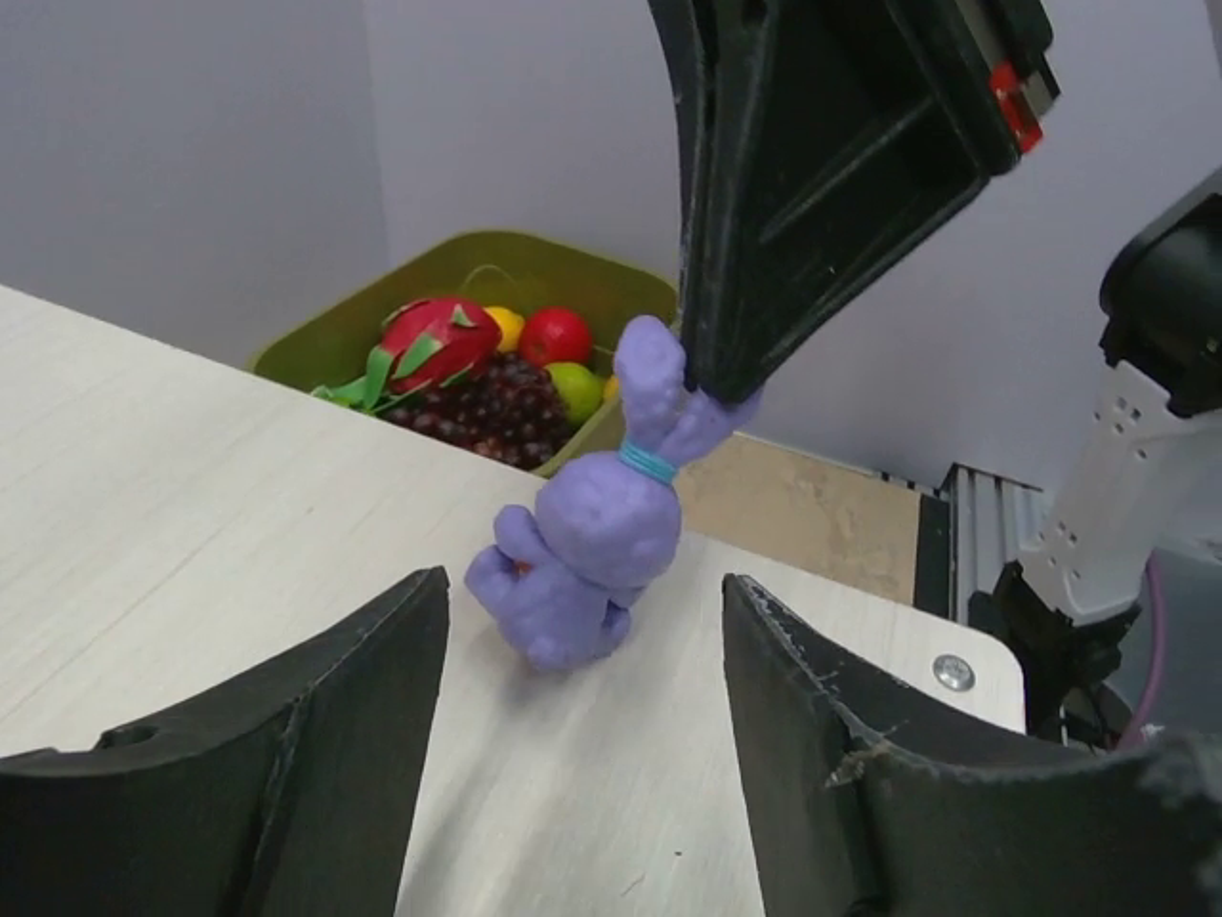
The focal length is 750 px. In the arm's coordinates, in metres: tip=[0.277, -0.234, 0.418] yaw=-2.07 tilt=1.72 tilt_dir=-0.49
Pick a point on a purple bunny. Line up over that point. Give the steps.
Purple bunny: pixel (566, 568)
Going straight down, the gripper lands at: (570, 744)
Error right in the image: about -0.004 m
Error up in the image: about 0.023 m
Image right, in the arm's axes = (cos(yaw), sin(yaw)) = (cos(-2.07), sin(-2.07)) = (-0.479, -0.878)
Image up, in the arm's axes = (-sin(yaw), cos(yaw)) = (0.878, -0.479)
Move = error right * image right + error up * image up = -0.004 * (-0.479, -0.878) + 0.023 * (0.878, -0.479) = (0.022, -0.008) m
New position = tip + move = (0.277, -0.234) + (0.022, -0.008) = (0.299, -0.242) m
Distance to move = sqrt(0.022^2 + (-0.008)^2) = 0.023 m
Lined up before moving (within 0.02 m)? 0.023 >= 0.02, so no
